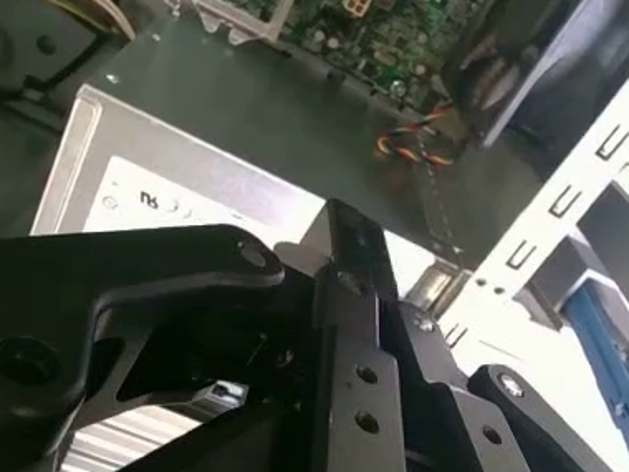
range to the spot at pixel [358, 416]	8.2 centimetres
depth of the spot at pixel [225, 252]	10.8 centimetres
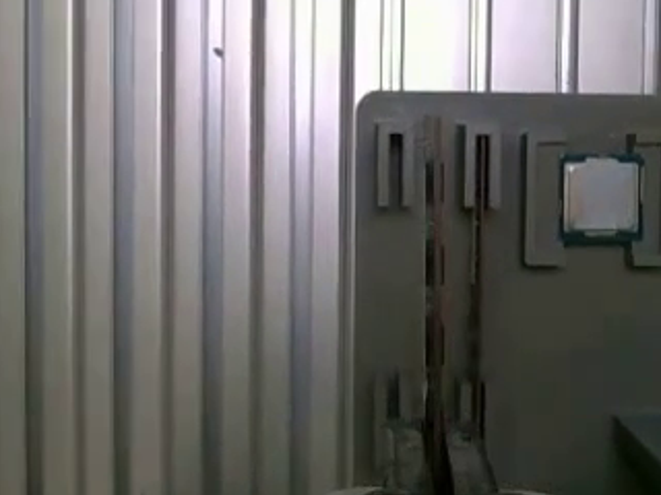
range to the spot at pixel [170, 452]	37.8 centimetres
depth of the spot at pixel [52, 166]	36.5 centimetres
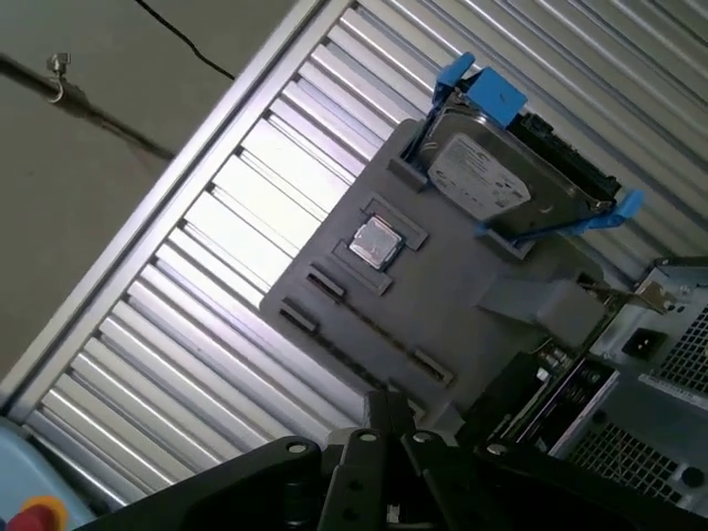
range to the spot at pixel [456, 278]	36.3 centimetres
depth of the spot at pixel [262, 455]	10.1 centimetres
